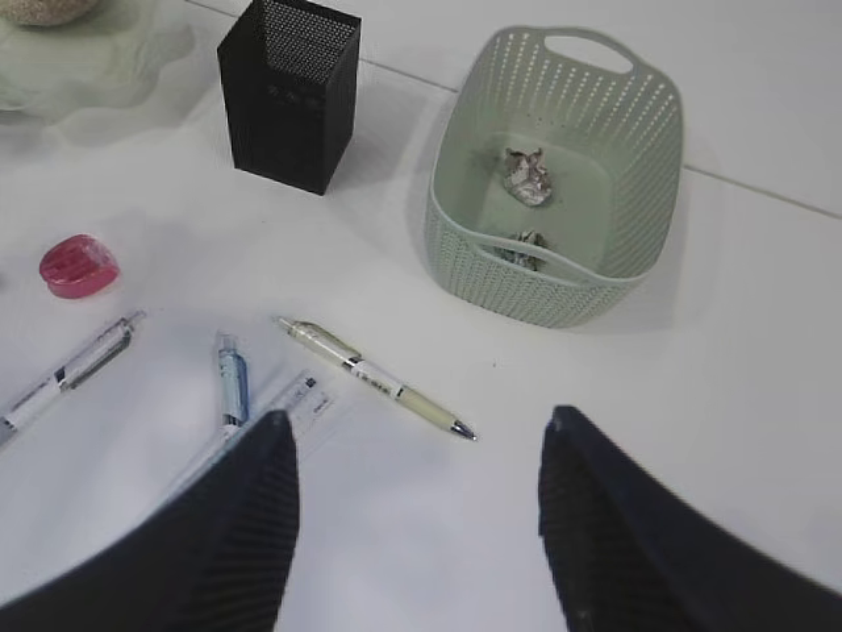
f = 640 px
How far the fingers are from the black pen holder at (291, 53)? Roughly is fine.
Distance from the claw tips to the black pen holder at (291, 53) is estimated at 16 in.
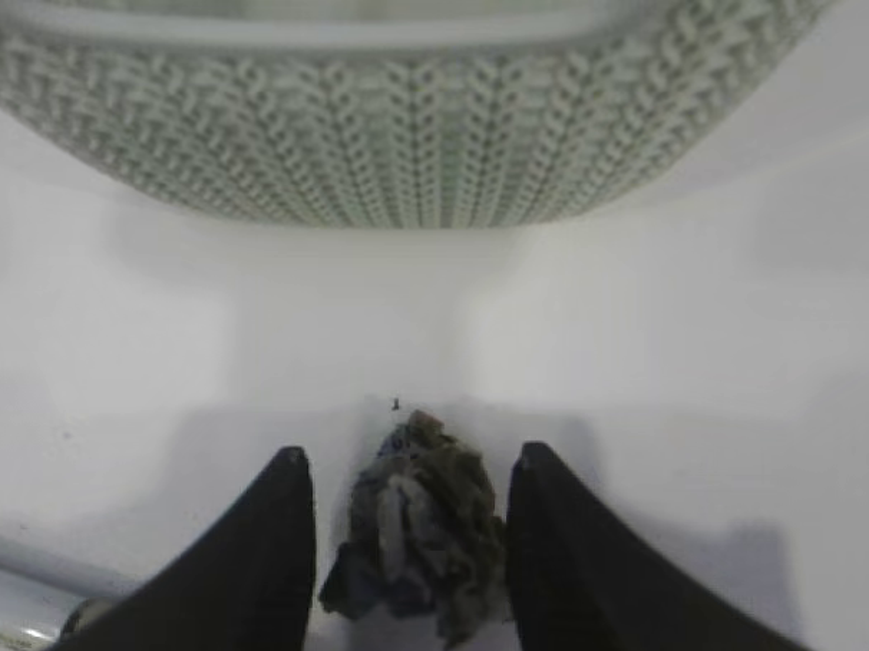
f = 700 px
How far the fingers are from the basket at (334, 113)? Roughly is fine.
Distance from the claw tips to the basket at (334, 113) is estimated at 2 in.
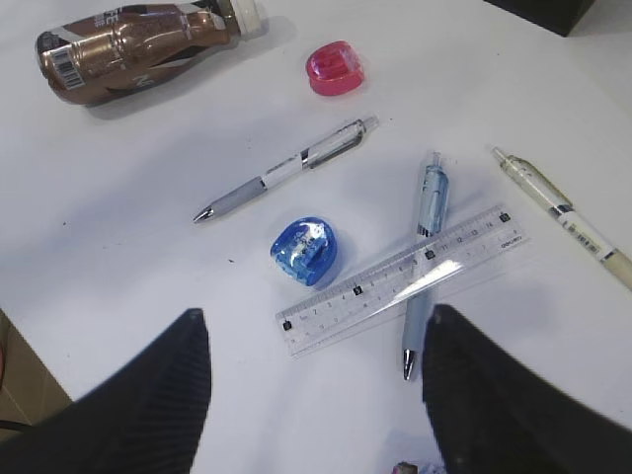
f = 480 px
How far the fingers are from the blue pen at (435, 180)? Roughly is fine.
Distance from the claw tips to the blue pen at (435, 180) is estimated at 9 in.
